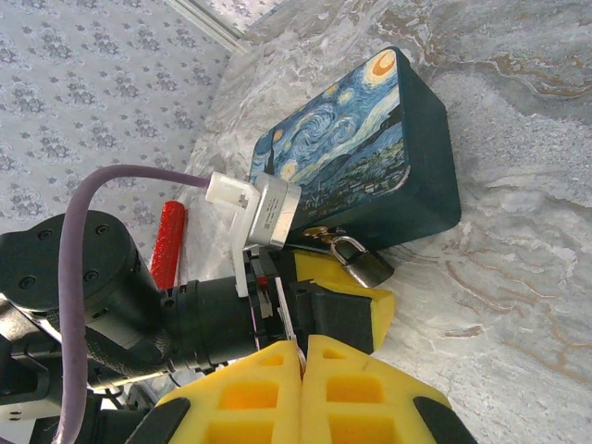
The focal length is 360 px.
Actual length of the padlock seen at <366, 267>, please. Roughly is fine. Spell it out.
five centimetres
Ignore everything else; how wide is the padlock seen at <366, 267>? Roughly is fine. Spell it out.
two centimetres
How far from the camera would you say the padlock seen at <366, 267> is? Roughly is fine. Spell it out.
twenty-seven centimetres
